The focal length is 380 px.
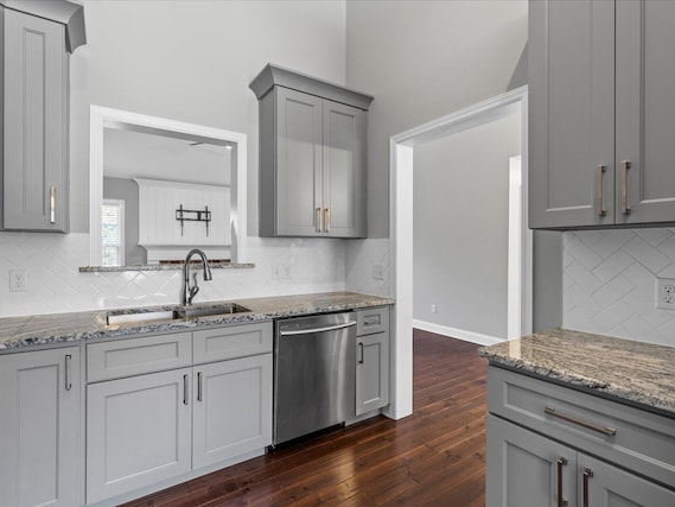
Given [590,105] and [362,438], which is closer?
[590,105]

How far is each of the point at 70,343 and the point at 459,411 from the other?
8.72 feet

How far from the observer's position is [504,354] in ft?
4.65

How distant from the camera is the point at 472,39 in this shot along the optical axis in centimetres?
238

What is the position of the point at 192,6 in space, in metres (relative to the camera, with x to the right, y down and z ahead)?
(-1.04, -1.77, 2.72)

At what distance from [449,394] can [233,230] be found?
232 centimetres

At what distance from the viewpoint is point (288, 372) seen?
2365 millimetres

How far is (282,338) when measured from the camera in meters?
2.33

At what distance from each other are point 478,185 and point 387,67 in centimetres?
246

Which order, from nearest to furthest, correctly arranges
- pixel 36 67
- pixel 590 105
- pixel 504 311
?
pixel 590 105
pixel 36 67
pixel 504 311

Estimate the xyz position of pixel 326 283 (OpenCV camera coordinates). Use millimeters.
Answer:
(-95, 264, 3357)

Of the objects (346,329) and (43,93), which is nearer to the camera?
(43,93)

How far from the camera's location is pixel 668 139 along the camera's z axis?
4.20ft

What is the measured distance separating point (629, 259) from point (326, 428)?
2.05 metres

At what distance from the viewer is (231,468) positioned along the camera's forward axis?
2.23 metres

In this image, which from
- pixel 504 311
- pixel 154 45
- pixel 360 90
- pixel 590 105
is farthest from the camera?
pixel 504 311

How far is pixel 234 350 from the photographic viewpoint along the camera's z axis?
2.17 metres

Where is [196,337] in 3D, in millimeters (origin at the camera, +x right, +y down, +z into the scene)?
(-766, 457, 2050)

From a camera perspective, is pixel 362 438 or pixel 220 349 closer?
pixel 220 349

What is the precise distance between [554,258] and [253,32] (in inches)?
107

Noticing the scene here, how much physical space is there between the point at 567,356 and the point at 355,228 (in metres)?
1.94

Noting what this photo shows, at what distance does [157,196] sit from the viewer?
6.90 meters

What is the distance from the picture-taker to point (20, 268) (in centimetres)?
214
